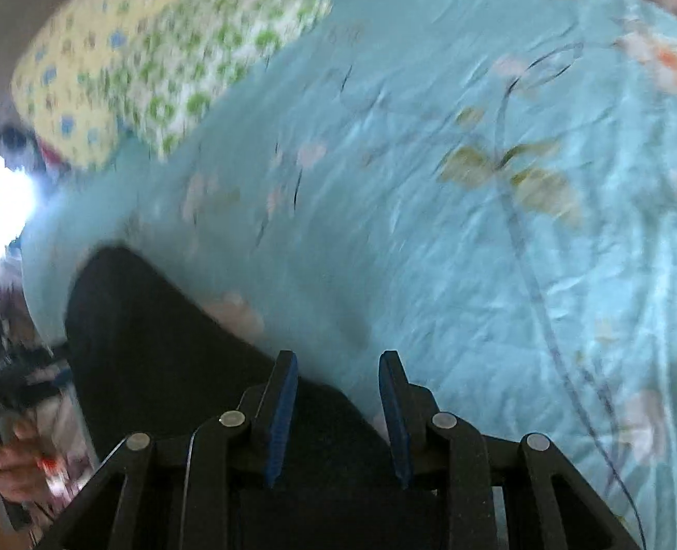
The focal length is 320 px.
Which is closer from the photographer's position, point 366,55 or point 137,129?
point 366,55

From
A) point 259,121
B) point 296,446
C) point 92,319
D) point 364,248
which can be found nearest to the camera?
point 296,446

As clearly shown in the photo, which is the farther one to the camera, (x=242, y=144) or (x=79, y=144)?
(x=79, y=144)

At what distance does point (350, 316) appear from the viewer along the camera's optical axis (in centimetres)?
15.7

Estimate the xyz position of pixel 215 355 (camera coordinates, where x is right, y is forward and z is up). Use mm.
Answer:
(-62, 149, -41)

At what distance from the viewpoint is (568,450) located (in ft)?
0.28

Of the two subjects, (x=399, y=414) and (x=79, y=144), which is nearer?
(x=399, y=414)

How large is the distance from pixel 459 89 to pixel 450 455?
0.22 m

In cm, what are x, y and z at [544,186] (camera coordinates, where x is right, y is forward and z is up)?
(10.6, 13.5, 4.6)

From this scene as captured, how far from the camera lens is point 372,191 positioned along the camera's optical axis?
7.23 inches

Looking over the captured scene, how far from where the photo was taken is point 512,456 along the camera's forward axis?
0.07 meters

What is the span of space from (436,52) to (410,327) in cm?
23.3

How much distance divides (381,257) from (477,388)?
0.08m

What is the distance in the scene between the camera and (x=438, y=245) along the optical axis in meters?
0.15

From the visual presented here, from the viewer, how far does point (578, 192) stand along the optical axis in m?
0.12

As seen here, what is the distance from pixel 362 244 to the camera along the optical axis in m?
0.17

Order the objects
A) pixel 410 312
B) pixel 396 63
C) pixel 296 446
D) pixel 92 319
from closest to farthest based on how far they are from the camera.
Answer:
1. pixel 296 446
2. pixel 410 312
3. pixel 92 319
4. pixel 396 63

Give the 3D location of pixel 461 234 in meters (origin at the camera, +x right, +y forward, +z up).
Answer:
(0.060, 0.147, 0.020)

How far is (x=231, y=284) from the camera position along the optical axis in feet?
0.67

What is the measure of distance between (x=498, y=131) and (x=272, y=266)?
0.534 feet

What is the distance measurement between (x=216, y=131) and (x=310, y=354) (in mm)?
298

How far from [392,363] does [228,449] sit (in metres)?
0.06

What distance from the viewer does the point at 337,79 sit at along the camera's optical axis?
260 mm
